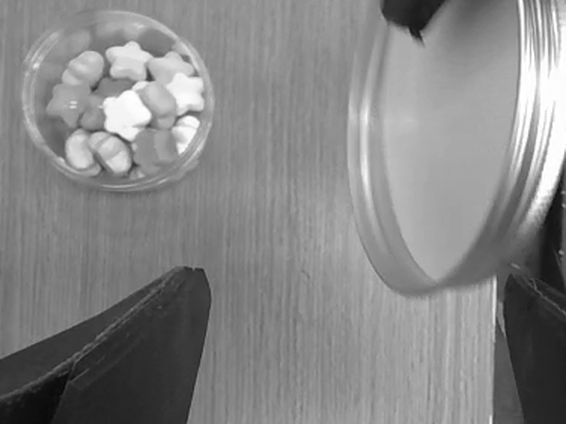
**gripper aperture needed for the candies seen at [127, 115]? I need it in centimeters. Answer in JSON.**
{"estimate_cm": 7.3}

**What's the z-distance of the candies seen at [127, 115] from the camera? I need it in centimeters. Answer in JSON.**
{"estimate_cm": 27.7}

